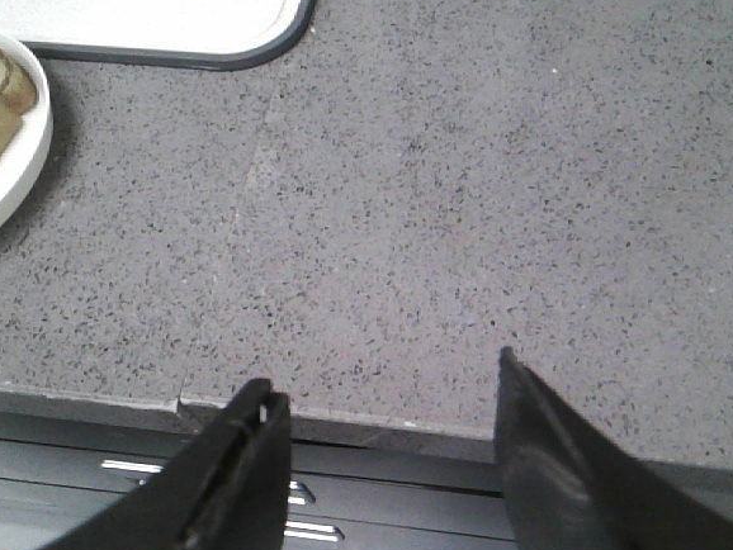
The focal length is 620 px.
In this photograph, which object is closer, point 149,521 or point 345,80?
point 149,521

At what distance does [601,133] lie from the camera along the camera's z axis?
319 mm

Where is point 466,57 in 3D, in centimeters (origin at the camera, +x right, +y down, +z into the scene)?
(5.7, -12.4, 35.3)

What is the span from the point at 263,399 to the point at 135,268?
21.7 cm

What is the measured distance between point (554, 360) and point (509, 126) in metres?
0.131

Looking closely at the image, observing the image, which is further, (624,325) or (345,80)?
(345,80)

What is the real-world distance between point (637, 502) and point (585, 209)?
243 mm

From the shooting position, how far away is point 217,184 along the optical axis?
1.049 ft

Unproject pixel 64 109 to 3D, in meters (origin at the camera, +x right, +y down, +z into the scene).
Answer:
(-0.170, -0.093, 0.353)

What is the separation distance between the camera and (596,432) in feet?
0.288

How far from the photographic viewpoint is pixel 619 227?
0.953ft

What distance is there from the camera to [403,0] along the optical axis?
1.249 feet

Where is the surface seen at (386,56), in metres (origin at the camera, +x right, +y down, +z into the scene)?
(0.011, -0.127, 0.358)

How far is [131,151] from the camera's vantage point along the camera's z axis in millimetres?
334

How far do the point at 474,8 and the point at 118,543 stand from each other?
0.371 metres

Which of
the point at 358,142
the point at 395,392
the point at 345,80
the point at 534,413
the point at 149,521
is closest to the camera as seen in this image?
the point at 149,521

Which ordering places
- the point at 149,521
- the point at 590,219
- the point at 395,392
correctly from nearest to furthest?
the point at 149,521, the point at 395,392, the point at 590,219

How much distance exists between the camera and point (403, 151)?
32.2 cm

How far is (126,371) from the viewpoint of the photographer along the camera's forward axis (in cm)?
27.3

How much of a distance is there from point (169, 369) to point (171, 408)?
0.017 metres

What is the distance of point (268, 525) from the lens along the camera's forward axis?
0.302 feet

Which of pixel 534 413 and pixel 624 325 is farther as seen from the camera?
pixel 624 325

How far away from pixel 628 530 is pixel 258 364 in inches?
8.56
